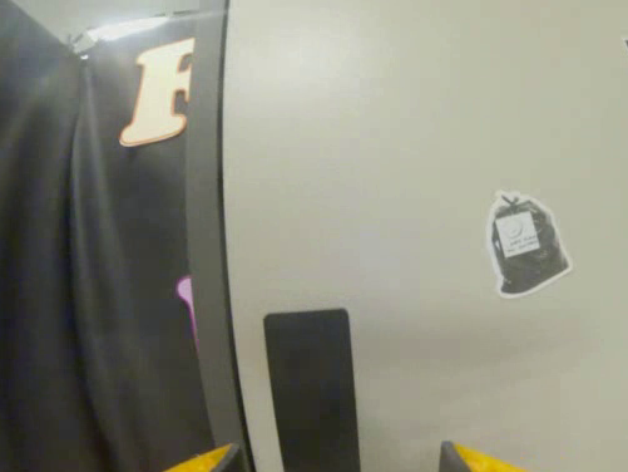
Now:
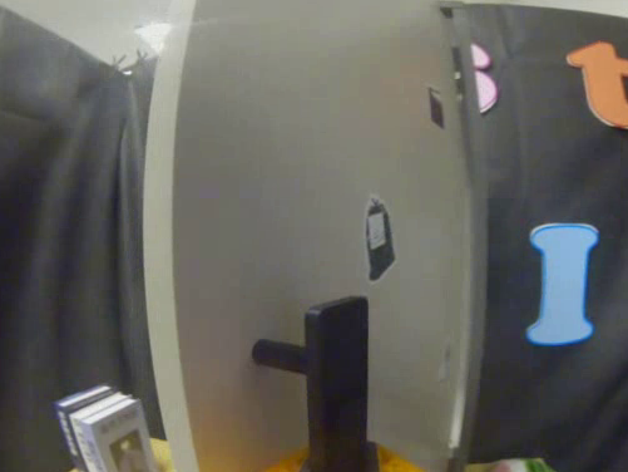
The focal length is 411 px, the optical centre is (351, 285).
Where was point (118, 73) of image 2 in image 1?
[73, 54]
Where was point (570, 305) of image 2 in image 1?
out of view
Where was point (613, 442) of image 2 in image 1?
out of view
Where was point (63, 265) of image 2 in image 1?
[3, 303]
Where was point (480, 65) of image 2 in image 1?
hidden
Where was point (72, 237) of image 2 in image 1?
[12, 264]
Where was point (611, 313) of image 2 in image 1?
out of view
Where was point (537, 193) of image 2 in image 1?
hidden
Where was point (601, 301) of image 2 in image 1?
out of view
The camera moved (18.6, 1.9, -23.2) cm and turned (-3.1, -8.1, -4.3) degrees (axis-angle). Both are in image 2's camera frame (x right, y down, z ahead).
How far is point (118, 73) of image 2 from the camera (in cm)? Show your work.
In image 1: (73, 54)
Lens distortion: too large to triangulate
Depth ~ 92.5 cm
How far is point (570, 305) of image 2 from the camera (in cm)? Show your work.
In image 1: out of view, so can't triangulate
Depth ~ 88.9 cm
